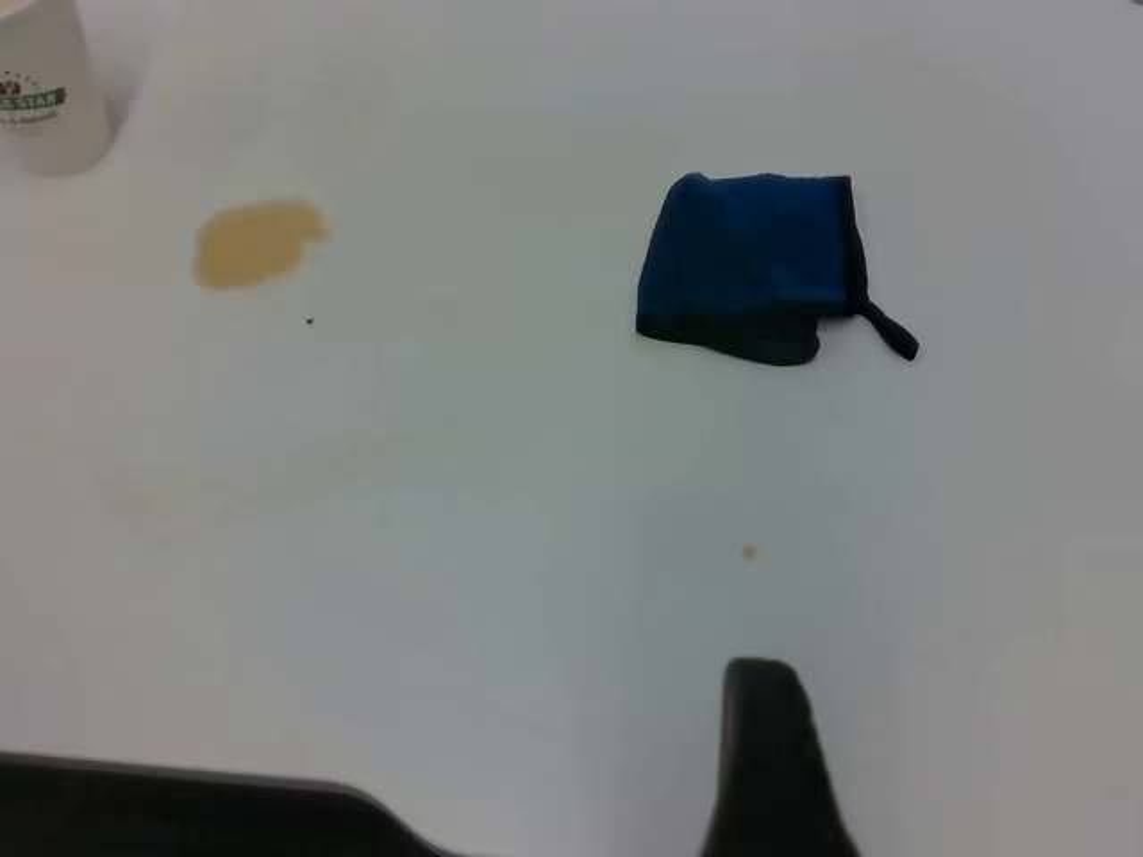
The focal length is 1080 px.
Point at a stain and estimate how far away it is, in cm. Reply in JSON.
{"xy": [256, 241], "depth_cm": 62.3}
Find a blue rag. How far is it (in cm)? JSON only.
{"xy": [756, 257], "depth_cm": 60.3}
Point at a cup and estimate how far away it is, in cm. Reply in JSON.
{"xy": [54, 111], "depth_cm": 61.2}
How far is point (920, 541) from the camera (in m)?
0.519
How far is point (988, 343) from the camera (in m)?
0.584
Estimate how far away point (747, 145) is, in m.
0.668
